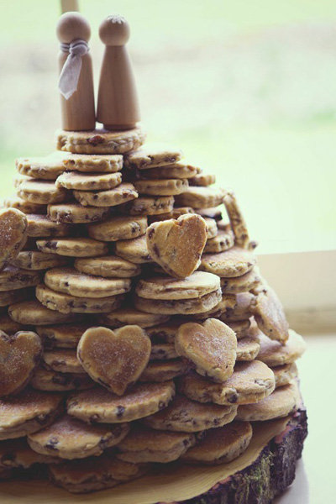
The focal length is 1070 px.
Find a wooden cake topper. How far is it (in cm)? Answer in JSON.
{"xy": [76, 73], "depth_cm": 78.7}
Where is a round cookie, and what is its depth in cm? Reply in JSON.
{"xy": [118, 405], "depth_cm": 72.9}
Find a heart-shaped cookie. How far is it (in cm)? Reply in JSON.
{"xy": [114, 355], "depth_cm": 74.5}
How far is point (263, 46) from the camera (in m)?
1.033
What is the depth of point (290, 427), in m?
0.803
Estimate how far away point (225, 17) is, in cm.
100.4
